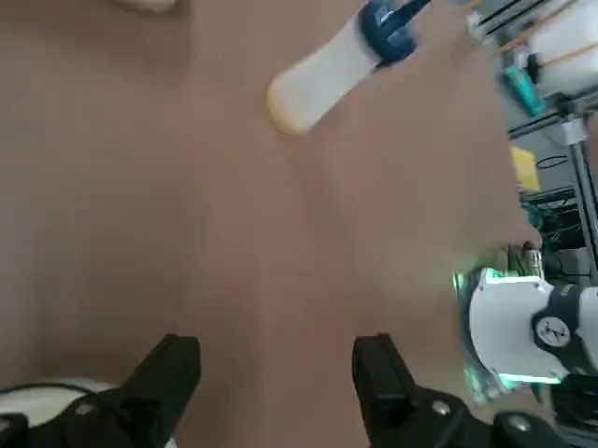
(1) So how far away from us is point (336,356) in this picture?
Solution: 0.405 metres
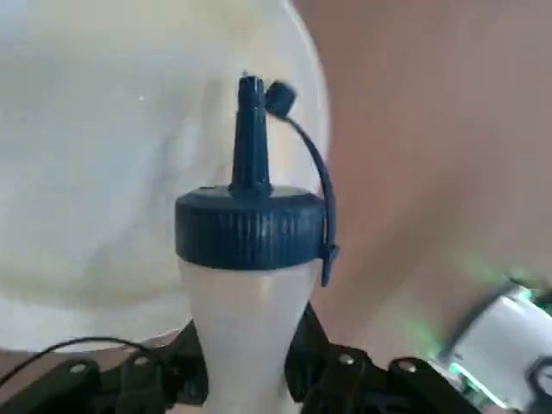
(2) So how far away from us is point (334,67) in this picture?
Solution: 0.178 metres
